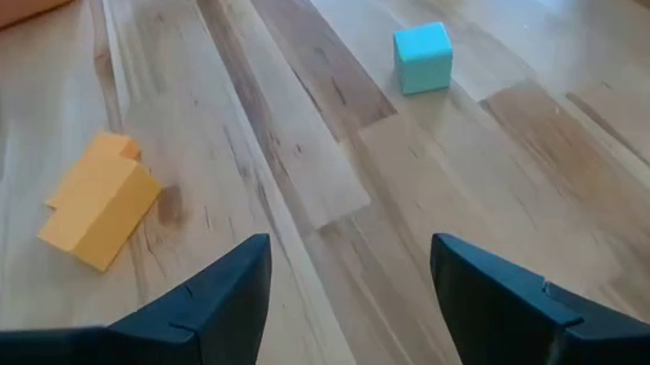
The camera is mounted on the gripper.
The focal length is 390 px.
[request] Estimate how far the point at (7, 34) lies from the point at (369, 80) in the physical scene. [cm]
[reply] Roughly 38.1 cm in a straight line.
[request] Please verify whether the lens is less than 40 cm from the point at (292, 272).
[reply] yep
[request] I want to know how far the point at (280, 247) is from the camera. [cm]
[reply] The depth is 21.1 cm.
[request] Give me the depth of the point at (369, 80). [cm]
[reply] About 26.6 cm.
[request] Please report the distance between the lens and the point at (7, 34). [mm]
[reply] It's about 389 mm away.
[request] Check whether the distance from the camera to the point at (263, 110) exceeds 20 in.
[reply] nope
